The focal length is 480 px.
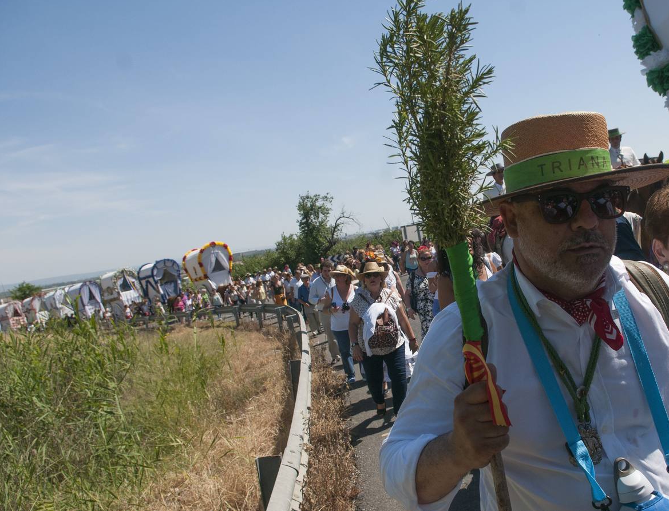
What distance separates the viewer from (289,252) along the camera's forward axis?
5488 centimetres

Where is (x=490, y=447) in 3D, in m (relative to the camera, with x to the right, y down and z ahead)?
(0.42, 0.52, 1.31)

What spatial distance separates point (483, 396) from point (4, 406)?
20.2ft

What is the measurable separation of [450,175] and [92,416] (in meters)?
5.54

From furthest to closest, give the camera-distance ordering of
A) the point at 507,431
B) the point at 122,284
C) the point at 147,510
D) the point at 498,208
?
the point at 122,284, the point at 147,510, the point at 498,208, the point at 507,431

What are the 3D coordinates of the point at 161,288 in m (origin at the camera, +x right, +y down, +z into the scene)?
(-11.29, 2.17, 31.57)

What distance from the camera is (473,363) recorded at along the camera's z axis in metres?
1.37

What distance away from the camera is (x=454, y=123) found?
1315 mm

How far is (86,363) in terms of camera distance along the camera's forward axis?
259 inches

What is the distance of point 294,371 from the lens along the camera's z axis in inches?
213

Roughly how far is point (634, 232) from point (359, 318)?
131 inches

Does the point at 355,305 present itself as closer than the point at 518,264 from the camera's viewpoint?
No

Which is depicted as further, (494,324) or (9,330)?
(9,330)

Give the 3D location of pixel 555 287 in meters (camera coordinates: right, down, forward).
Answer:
(0.79, 0.11, 1.72)

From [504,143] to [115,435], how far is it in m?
5.43

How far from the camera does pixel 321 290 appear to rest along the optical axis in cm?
1078

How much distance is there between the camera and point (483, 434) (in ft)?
4.26

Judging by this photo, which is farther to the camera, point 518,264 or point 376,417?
point 376,417

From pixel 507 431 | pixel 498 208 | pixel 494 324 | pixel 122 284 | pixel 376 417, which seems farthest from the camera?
pixel 122 284

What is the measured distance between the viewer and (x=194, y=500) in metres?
4.06

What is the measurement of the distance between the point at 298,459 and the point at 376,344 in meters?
2.57

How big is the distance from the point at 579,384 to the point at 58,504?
4332 millimetres

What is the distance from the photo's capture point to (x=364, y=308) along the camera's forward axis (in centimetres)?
621
